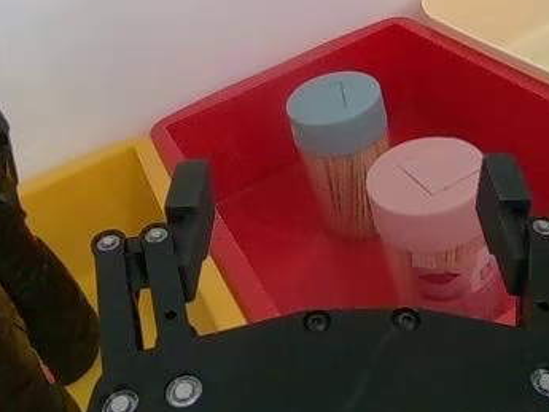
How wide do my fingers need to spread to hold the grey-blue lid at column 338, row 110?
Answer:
Approximately 1.8 inches.
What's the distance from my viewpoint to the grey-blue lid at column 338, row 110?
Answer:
12.3 inches, roughly.
